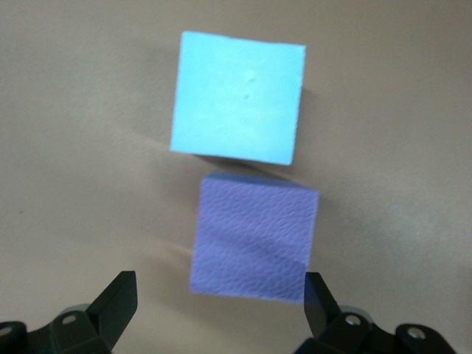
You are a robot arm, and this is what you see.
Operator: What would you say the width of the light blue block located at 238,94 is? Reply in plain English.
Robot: roughly 0.060 m
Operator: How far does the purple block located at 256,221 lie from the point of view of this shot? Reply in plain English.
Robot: It's roughly 0.149 m from the lens.
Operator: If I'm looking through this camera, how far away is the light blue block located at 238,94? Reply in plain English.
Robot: Depth: 0.140 m.
